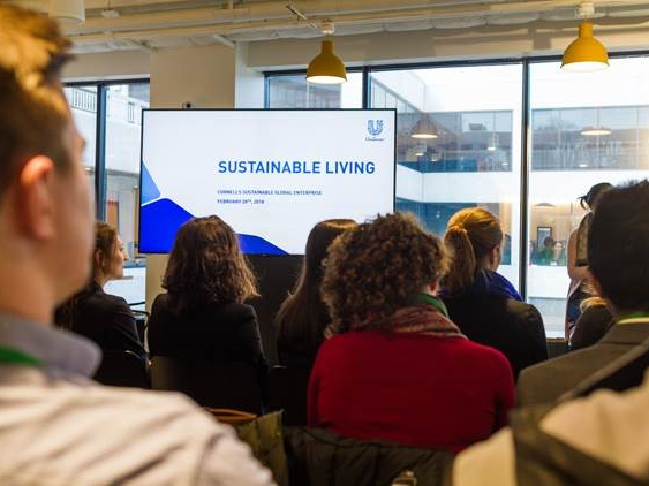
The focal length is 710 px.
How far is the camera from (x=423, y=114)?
663 cm

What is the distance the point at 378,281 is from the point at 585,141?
4718 millimetres

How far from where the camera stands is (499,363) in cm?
192

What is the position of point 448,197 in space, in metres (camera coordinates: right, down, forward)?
(1.16, -0.42, 6.56)

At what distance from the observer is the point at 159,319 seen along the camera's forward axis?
2.96 metres

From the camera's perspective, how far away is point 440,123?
6.56m

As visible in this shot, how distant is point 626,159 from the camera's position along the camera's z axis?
609 centimetres

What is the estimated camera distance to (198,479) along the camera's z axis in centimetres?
53

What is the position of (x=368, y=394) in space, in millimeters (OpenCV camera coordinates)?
(118, 409, 1906)

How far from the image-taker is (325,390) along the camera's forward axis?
199cm

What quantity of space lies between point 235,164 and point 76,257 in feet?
16.8

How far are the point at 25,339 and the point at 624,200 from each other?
1498 mm

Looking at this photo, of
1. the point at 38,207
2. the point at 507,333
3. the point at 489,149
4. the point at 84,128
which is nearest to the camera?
the point at 38,207

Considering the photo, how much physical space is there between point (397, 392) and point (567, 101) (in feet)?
16.5

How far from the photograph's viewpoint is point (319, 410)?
6.60 feet

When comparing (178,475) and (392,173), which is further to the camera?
(392,173)

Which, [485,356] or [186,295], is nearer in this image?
[485,356]

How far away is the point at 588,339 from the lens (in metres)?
2.40

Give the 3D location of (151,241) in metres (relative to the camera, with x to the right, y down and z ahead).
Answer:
(-1.40, -0.01, 5.76)

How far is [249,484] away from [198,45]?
6.52 m

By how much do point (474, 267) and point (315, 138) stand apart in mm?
2890

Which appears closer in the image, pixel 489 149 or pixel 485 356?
pixel 485 356

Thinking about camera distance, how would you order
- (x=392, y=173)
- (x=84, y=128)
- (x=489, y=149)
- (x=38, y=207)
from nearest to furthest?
(x=38, y=207)
(x=392, y=173)
(x=489, y=149)
(x=84, y=128)
